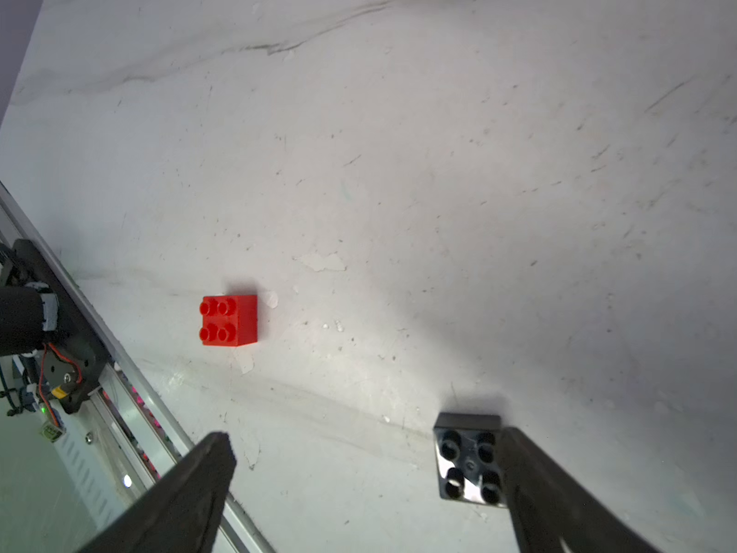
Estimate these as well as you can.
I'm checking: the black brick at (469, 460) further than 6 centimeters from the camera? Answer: Yep
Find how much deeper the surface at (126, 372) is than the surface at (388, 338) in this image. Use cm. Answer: 8.8
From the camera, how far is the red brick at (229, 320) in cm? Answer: 20.5
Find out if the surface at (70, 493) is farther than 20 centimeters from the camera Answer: Yep
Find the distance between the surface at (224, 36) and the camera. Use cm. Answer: 24.5
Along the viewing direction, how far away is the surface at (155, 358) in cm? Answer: 25.6
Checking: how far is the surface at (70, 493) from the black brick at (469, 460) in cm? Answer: 37.6
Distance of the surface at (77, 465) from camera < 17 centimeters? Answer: Nope
